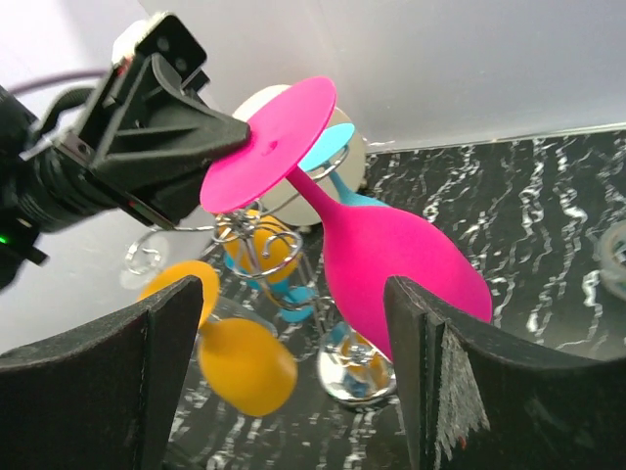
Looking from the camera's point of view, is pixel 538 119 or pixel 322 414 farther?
pixel 538 119

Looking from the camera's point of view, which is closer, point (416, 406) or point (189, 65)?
point (416, 406)

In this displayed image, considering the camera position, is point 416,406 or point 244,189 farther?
point 244,189

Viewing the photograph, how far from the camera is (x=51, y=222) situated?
265 mm

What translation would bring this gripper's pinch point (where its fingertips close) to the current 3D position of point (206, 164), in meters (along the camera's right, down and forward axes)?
(-0.044, -0.053, 0.037)

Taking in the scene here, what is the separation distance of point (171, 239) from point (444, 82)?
27.49 inches

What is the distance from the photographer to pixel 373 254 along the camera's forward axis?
19.1cm

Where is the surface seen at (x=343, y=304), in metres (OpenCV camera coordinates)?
(0.016, 0.035, 0.208)

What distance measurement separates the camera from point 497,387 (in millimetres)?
64

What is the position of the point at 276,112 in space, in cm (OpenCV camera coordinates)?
(-1.7, -5.9, 17.8)

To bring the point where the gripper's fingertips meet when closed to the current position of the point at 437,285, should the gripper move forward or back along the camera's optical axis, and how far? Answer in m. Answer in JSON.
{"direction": "forward", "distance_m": 0.046}

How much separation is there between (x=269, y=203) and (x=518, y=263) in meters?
0.421

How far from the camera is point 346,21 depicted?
27.55 inches

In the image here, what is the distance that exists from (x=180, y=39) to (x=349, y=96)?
603mm

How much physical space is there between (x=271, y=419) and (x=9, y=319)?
531mm

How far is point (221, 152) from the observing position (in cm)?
18.2

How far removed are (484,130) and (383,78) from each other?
0.722ft

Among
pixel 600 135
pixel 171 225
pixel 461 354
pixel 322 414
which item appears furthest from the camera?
pixel 600 135

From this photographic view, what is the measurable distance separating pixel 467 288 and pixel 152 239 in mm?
308

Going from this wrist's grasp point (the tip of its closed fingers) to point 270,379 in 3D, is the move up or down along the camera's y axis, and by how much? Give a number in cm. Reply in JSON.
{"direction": "down", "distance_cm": 11.8}

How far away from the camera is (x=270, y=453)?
54.4 cm

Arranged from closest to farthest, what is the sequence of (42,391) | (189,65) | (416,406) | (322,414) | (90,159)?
1. (42,391)
2. (416,406)
3. (90,159)
4. (189,65)
5. (322,414)

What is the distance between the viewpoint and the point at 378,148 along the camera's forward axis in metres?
0.886

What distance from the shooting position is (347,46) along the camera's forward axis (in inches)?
29.09

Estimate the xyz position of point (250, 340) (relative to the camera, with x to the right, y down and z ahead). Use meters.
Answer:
(-0.059, 0.094, 0.359)

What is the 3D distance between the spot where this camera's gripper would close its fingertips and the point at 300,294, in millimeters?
544

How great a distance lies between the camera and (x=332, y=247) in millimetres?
199
